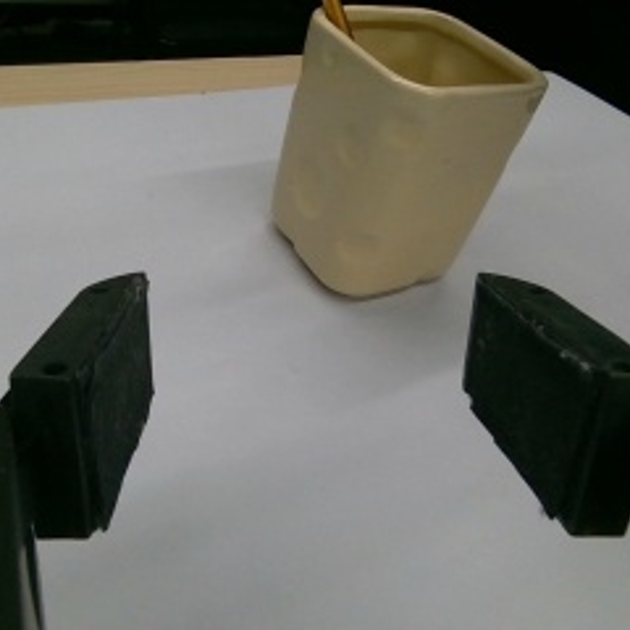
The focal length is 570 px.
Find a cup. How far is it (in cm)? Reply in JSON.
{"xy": [418, 95], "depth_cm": 20.3}
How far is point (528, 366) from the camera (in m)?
0.087
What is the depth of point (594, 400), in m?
0.074
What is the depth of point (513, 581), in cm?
19.6
